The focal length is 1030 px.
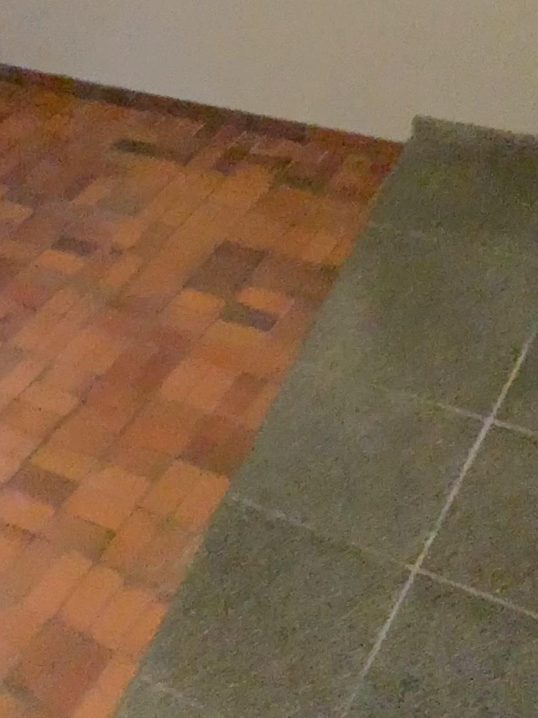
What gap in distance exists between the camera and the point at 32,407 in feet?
10.6

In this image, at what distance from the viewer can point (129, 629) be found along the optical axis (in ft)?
8.56

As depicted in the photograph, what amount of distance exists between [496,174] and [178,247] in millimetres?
1194

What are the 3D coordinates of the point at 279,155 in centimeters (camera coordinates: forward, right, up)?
(424, 4, 84)

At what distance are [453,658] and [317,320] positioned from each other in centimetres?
120

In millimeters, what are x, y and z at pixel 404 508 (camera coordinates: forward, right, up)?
(2646, 339, -373)

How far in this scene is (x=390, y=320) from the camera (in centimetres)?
319

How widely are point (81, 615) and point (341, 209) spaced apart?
196 centimetres

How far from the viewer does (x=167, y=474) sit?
9.78 ft

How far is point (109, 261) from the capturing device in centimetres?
376

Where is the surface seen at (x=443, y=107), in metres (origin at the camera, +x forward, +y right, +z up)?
(3.93, 0.66, 0.95)

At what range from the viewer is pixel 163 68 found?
4424 mm

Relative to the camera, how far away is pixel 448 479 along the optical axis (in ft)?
8.88

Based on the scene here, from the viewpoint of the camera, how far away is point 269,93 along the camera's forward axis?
13.9 feet

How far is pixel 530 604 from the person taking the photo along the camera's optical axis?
2.42 metres
